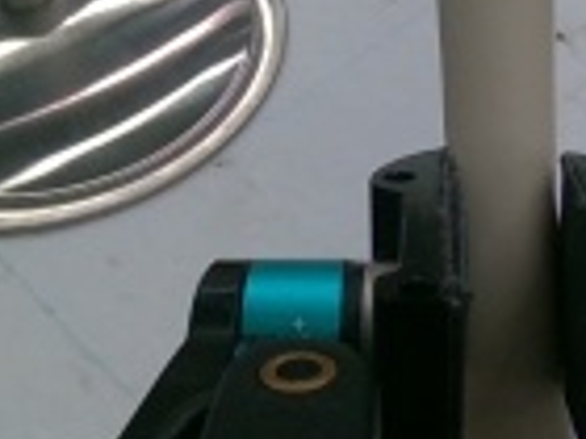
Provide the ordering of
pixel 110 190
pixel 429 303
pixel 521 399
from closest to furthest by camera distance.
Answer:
pixel 429 303
pixel 521 399
pixel 110 190

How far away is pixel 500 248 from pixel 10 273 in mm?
172

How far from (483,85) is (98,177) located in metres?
0.174

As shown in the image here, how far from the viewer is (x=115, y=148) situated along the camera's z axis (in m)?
0.257

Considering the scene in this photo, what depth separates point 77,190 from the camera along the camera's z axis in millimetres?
251

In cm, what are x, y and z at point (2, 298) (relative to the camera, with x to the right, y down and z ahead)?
(-7.1, 2.0, 24.0)

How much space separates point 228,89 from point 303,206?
0.046 metres

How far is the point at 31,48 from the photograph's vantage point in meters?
0.272

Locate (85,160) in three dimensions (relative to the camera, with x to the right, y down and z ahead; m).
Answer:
(-0.055, -0.016, 0.254)

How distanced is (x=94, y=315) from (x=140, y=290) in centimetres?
1.2

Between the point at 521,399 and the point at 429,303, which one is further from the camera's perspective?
the point at 521,399

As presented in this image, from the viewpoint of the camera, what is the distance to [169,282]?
0.239 m

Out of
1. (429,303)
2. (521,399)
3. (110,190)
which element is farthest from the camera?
(110,190)

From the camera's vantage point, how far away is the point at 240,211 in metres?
0.250

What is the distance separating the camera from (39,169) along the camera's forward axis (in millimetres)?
253

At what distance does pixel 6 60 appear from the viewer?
0.270 m

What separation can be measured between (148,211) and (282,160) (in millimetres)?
39

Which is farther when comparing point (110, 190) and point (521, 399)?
point (110, 190)

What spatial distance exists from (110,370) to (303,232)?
59 mm

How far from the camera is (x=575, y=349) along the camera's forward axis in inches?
3.71

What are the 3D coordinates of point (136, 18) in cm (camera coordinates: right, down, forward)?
(-4.6, -6.1, 28.1)

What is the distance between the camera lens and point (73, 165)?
0.833ft
